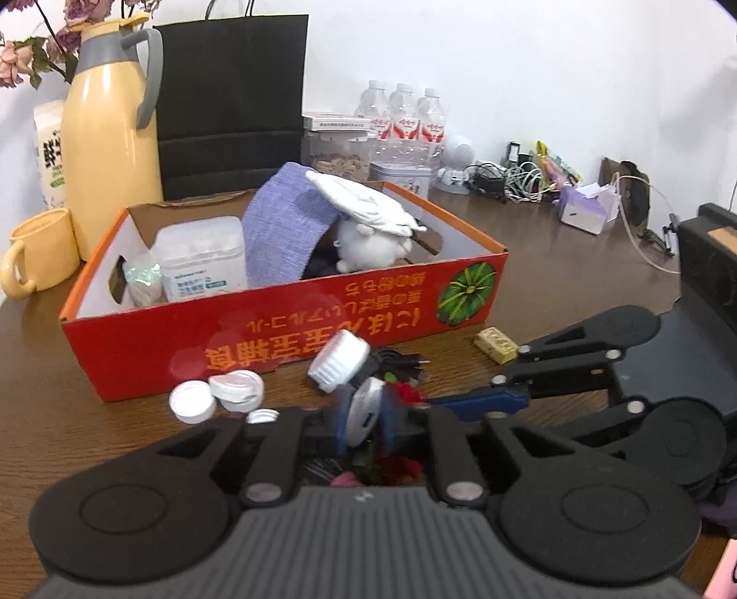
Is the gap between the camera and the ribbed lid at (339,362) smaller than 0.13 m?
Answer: No.
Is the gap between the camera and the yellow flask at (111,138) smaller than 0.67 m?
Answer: Yes.
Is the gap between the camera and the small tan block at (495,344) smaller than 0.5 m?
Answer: Yes.
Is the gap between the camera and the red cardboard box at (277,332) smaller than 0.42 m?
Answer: Yes.
